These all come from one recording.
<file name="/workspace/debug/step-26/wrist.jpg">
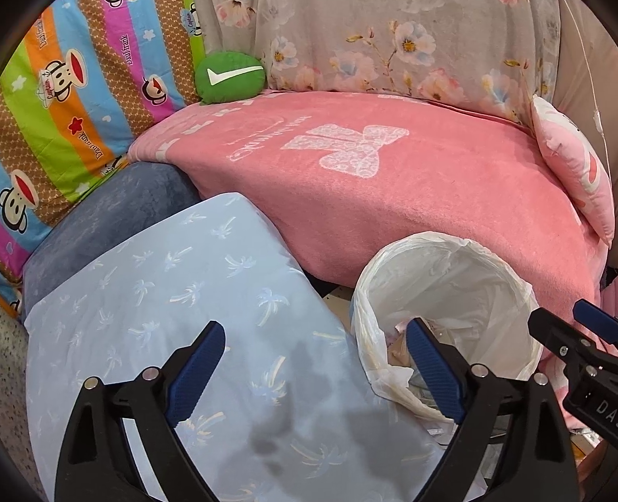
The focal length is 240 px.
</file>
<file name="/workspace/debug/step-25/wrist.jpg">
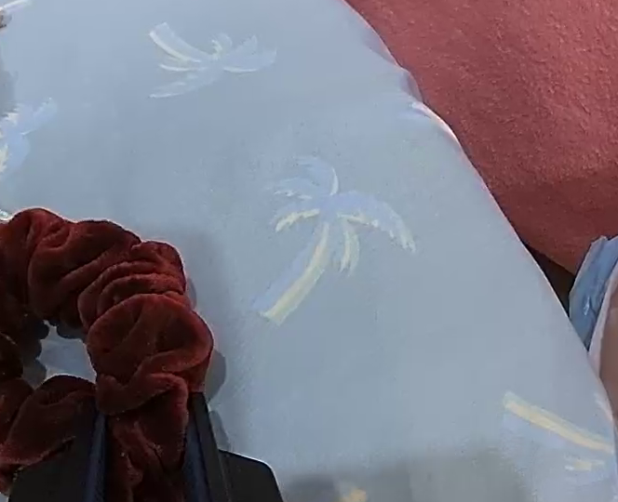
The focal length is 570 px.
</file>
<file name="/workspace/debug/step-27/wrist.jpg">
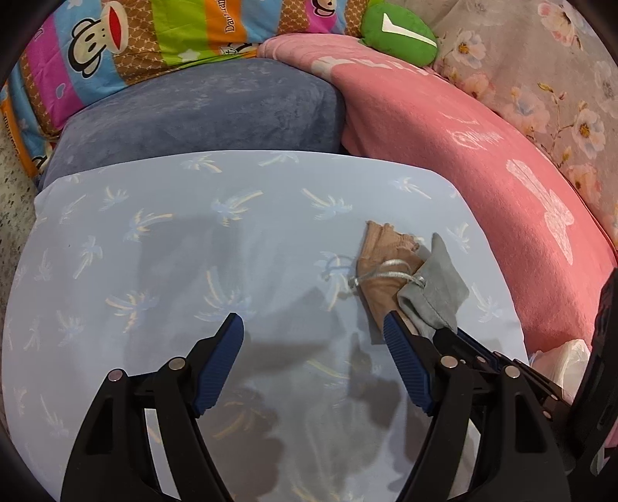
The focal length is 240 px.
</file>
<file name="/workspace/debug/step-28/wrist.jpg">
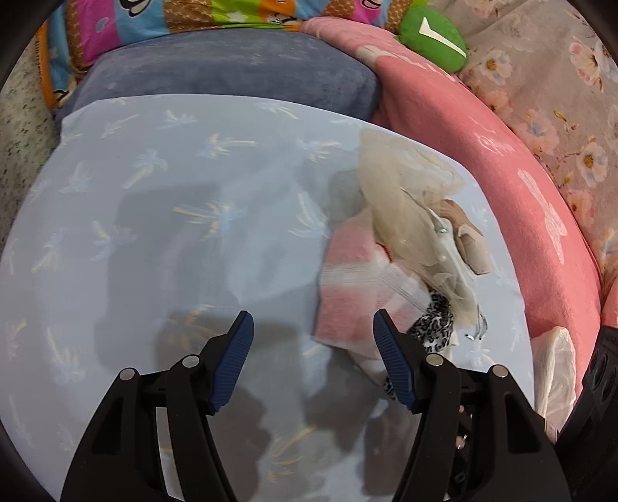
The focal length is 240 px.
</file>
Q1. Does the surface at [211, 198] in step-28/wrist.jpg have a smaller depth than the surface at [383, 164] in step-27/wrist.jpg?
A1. Yes.

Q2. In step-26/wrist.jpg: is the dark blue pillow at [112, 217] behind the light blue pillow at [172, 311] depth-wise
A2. Yes.

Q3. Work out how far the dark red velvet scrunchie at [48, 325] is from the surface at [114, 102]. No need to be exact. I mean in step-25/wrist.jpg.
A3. About 9 centimetres.

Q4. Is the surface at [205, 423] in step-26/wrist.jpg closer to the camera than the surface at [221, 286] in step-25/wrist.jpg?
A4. No.

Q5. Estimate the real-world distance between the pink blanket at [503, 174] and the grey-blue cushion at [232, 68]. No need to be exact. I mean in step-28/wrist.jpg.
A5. About 53 centimetres.

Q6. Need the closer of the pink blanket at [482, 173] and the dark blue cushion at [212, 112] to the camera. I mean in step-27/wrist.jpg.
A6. The pink blanket.

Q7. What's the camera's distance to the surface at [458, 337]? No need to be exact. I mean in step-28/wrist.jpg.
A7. About 18 centimetres.

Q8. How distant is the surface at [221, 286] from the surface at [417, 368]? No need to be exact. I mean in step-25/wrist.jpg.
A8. About 5 centimetres.

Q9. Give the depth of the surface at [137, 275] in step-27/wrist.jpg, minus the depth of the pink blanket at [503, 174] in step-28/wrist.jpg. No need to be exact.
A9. -16 centimetres.

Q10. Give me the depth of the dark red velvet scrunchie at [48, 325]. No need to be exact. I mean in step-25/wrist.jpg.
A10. About 13 centimetres.

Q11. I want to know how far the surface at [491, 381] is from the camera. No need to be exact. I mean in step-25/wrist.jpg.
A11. About 13 centimetres.

